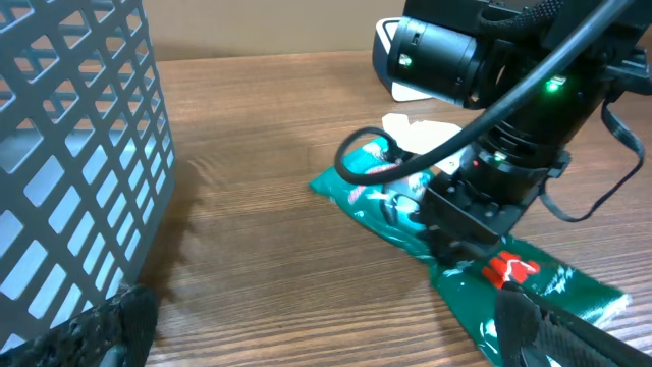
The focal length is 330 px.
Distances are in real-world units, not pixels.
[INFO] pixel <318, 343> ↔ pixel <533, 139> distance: 21.8 cm.
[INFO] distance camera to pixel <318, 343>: 27.0 cm.
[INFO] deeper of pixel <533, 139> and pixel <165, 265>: Pixel <165, 265>.
